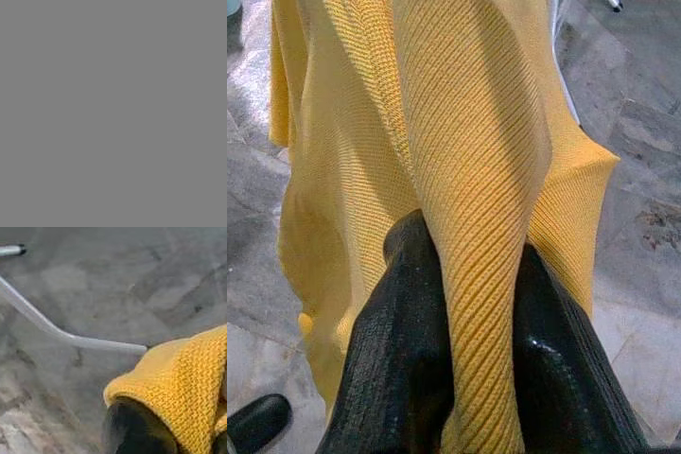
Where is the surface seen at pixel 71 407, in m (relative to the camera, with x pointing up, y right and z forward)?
(-0.138, -0.084, 0.970)

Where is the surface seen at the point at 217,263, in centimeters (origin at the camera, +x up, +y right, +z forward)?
(21.4, 29.0, 130.9)

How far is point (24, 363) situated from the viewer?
1067mm

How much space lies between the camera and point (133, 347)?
1020 mm

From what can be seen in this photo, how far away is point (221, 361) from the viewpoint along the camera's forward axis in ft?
0.261

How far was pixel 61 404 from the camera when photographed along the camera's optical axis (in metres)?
0.976

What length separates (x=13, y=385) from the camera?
1.023 m

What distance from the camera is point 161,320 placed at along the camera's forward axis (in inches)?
45.16

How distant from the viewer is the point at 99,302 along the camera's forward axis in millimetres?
1209

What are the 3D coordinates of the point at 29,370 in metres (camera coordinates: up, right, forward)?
(-0.067, -0.182, 1.051)

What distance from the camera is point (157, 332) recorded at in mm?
1117

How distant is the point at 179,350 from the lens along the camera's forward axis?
8.4 centimetres
